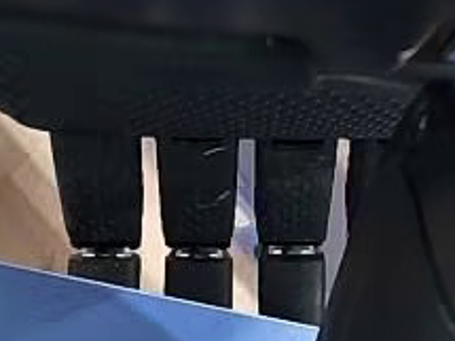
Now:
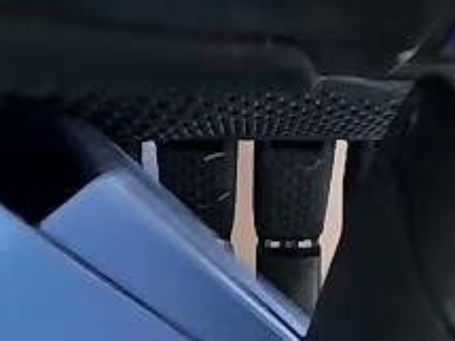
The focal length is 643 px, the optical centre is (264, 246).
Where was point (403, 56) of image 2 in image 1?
on the gripper
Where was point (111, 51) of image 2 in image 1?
on the gripper
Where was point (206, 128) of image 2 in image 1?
on the gripper
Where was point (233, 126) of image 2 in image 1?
on the gripper
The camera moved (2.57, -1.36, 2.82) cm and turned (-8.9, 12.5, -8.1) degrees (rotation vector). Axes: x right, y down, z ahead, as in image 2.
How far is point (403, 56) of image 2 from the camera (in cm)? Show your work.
Match in image 1: it moves with the camera, so can't triangulate
Depth by eye ≈ 6.1 cm
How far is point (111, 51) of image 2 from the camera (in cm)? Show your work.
Match in image 1: it moves with the camera, so can't triangulate
Depth by eye ≈ 6.0 cm
